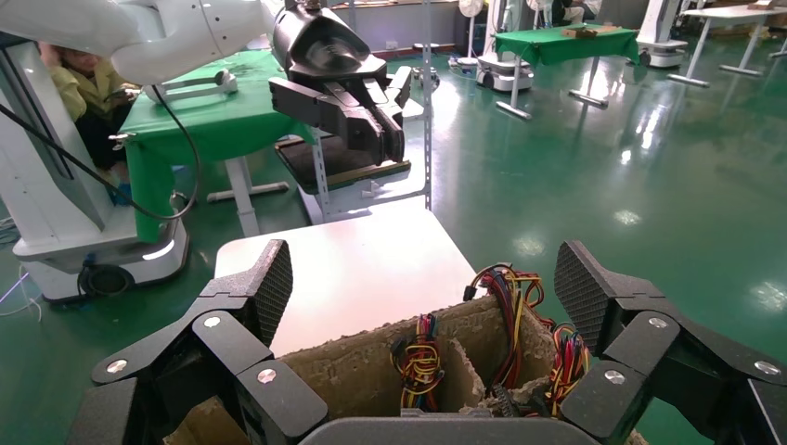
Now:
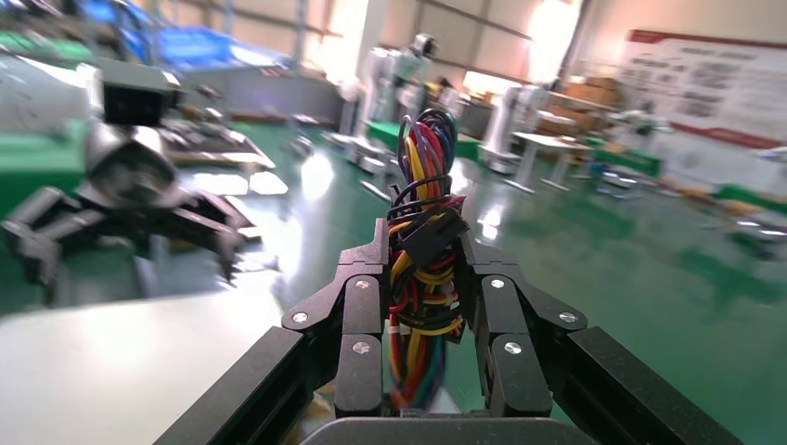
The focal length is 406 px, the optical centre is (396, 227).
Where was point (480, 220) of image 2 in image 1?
[636, 127]
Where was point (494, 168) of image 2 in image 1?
[651, 63]
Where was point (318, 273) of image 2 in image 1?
[459, 197]
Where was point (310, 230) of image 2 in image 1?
[446, 156]
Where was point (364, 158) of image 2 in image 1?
[493, 77]
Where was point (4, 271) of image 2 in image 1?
[208, 215]
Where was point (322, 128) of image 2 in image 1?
[446, 53]
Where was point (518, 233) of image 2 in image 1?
[685, 137]
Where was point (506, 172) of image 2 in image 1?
[668, 66]
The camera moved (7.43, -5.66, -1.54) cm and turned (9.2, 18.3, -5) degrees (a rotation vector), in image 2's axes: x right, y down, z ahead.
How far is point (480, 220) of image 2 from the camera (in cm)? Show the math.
Same point in image 1: (636, 127)
Lens distortion: small
Without the rotation = (636, 127) rotated by (-9.2, -18.3, 5) degrees = (485, 215)
Shift in x = 485 - 480 = 5 px, too small to triangulate
Estimated depth ≈ 395.4 cm
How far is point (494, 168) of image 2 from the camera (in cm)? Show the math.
Same point in image 1: (651, 63)
Lens distortion: small
Without the rotation = (651, 63) rotated by (-9.2, -18.3, 5) degrees = (497, 164)
Shift in y = 164 - 168 = -4 px, too small to triangulate
Estimated depth ≈ 556.3 cm
